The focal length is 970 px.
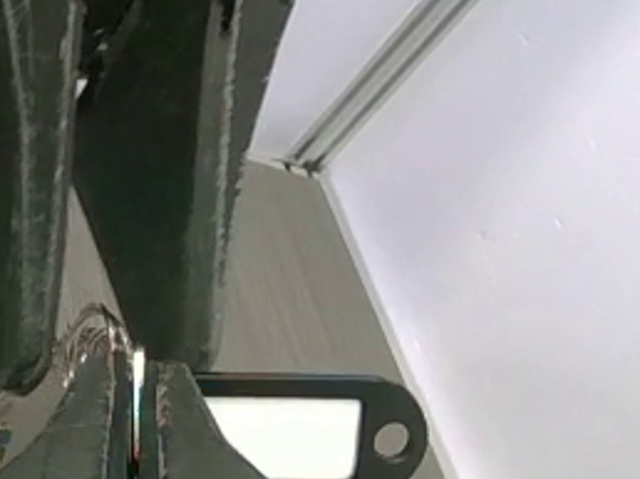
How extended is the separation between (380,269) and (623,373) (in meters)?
0.27

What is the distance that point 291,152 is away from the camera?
1.05 m

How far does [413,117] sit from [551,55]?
6.07 inches

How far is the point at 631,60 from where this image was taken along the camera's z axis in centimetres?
80.9

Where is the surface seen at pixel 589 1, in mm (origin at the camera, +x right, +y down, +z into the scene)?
(216, -194, 846)

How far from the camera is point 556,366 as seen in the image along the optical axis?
0.80 metres

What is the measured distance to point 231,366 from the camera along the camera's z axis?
0.73 m

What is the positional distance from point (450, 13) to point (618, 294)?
32.0 cm

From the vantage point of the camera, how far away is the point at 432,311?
905 mm

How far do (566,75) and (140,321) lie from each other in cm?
72.2

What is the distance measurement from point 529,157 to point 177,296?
718mm

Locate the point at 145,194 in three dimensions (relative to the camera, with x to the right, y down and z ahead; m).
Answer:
(-0.034, -0.009, 0.186)

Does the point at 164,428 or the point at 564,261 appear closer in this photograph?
the point at 164,428

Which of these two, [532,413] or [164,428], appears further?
[532,413]

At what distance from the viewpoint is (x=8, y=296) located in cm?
15.1

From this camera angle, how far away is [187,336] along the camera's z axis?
0.17 meters

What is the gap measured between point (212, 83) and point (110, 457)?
0.316 ft

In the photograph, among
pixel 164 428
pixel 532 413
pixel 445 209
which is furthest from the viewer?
pixel 445 209

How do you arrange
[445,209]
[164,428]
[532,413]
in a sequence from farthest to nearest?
[445,209], [532,413], [164,428]

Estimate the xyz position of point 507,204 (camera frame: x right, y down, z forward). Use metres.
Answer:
(0.156, -0.029, 0.869)

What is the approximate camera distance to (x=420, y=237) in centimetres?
93.3

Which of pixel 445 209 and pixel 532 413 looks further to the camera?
pixel 445 209

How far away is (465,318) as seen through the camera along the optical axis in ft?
2.87
